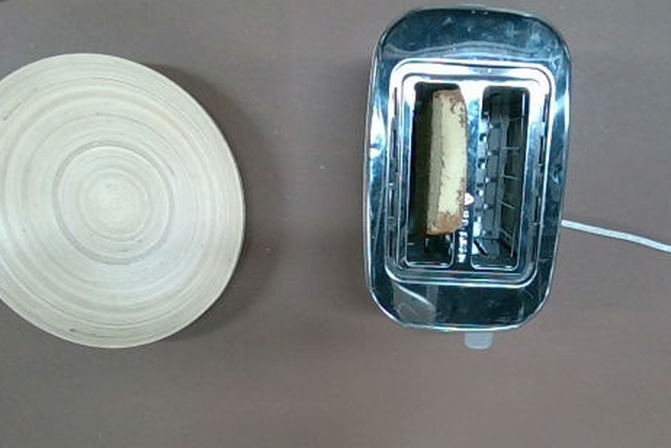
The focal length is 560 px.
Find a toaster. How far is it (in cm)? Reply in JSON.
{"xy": [468, 102], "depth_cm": 42.8}
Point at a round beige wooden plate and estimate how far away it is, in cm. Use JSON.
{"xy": [98, 202], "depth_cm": 60.3}
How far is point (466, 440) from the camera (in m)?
0.666
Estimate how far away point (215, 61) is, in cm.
58.7
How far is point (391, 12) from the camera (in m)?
0.576
